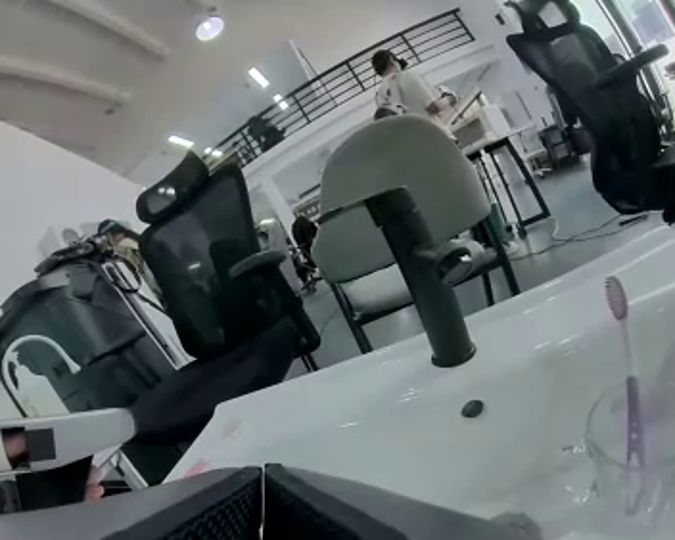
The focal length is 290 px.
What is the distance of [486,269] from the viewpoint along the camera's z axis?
0.804 meters

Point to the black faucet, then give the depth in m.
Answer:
(426,286), 0.276 m

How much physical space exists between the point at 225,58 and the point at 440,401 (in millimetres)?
6878

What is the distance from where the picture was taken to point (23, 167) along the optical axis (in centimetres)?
177.1

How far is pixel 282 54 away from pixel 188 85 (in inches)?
77.36

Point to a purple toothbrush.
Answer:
(633, 408)

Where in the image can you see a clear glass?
(641,450)

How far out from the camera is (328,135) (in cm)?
557.9

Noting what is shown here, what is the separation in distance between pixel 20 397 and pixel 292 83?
6.609 m

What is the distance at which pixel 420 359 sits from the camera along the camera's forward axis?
328mm

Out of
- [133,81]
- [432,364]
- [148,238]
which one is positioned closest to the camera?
[432,364]

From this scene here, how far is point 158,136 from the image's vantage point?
17.125 feet

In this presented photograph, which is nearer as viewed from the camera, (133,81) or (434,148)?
(434,148)

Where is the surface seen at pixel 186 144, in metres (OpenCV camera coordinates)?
(-2.992, -2.767, 5.462)

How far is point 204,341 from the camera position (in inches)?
37.56

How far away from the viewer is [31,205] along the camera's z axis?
67.96 inches

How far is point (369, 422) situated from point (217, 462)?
190 mm

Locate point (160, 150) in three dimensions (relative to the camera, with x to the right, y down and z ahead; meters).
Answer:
(-3.558, -2.697, 5.307)

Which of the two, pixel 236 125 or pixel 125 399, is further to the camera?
pixel 236 125

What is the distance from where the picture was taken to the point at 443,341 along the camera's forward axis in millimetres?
288
